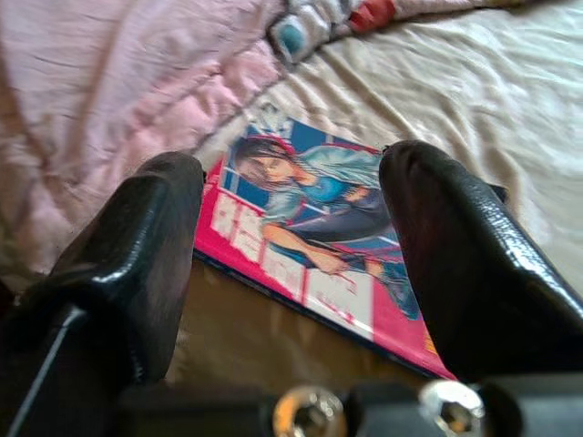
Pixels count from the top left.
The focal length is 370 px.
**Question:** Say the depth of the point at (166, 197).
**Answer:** 0.067 meters

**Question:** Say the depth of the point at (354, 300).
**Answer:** 0.226 meters

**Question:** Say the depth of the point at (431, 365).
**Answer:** 0.204 meters

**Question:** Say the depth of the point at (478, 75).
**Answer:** 0.400 meters

